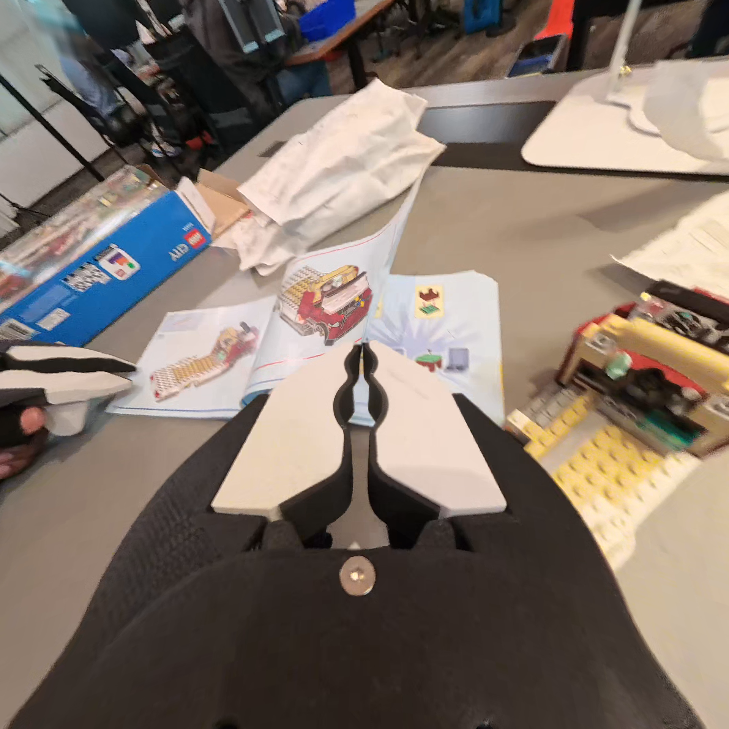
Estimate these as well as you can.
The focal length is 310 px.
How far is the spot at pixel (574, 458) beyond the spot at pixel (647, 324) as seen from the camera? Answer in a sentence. Behind the spot at pixel (647, 324), at a greater camera distance, sits the spot at pixel (574, 458), by 3.2 cm.
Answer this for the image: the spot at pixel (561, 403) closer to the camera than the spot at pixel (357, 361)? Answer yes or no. no
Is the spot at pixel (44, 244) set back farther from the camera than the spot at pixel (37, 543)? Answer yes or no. yes
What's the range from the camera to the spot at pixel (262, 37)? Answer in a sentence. From the lens, the spot at pixel (262, 37) is about 145.7 cm away.
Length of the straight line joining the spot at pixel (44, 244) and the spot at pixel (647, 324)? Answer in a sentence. As the crow flies, the spot at pixel (44, 244) to the spot at pixel (647, 324) is 60.6 cm.
